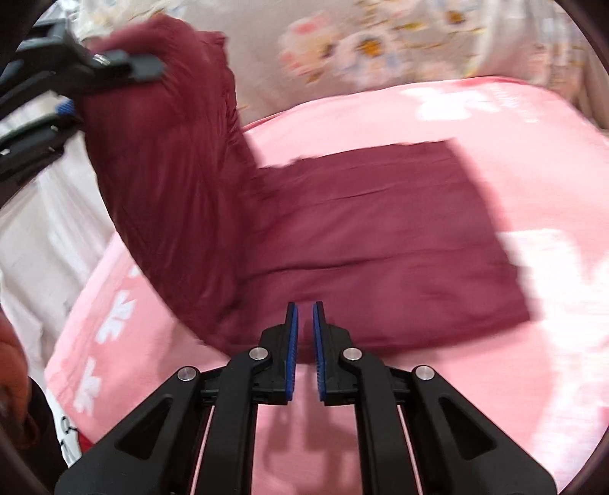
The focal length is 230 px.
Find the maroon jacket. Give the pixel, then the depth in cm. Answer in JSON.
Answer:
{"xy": [381, 236], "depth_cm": 19.4}

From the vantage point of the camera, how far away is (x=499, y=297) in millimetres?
121

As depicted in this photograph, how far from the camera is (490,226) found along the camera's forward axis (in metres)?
0.165

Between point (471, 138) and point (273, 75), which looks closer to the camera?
point (471, 138)

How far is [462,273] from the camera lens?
143 millimetres

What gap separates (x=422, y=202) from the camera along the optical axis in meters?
0.209

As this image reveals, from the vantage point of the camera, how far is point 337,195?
0.832ft

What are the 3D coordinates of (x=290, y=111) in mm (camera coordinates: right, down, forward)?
(-40, -410, 622)

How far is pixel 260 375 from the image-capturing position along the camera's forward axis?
0.223ft

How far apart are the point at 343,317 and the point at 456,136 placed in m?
0.357

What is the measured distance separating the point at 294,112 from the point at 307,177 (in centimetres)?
42.4

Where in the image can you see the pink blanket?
(533, 381)

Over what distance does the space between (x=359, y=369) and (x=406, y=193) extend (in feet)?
0.673

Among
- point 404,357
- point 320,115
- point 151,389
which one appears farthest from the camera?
point 320,115

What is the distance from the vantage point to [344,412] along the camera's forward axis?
0.124m

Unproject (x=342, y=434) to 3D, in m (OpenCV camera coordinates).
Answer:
(0.024, 0.119, 0.112)

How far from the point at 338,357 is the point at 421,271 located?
112mm

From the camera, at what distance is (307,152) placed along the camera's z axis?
42.9cm

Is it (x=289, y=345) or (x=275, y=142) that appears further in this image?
(x=275, y=142)
